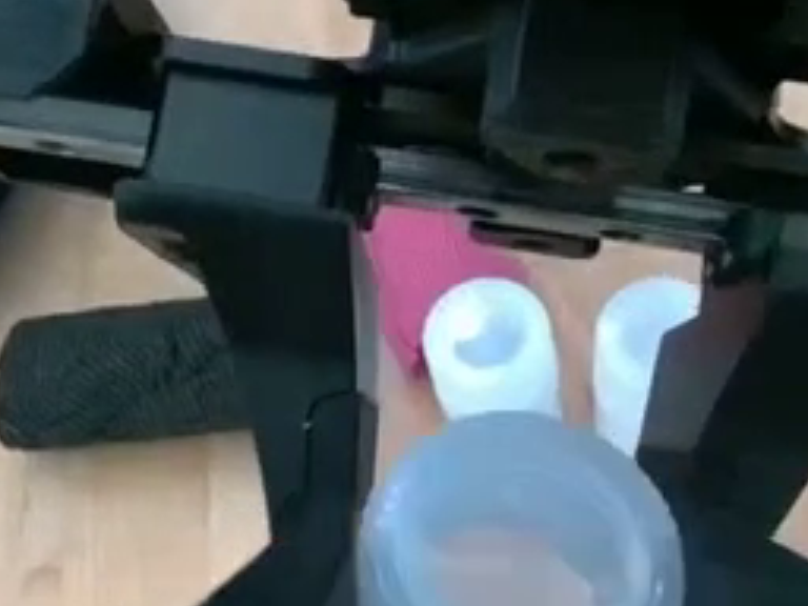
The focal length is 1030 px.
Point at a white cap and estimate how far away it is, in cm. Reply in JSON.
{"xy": [490, 348], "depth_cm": 24.7}
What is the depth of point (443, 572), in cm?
9.7
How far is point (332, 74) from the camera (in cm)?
12.1
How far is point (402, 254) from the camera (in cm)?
29.3
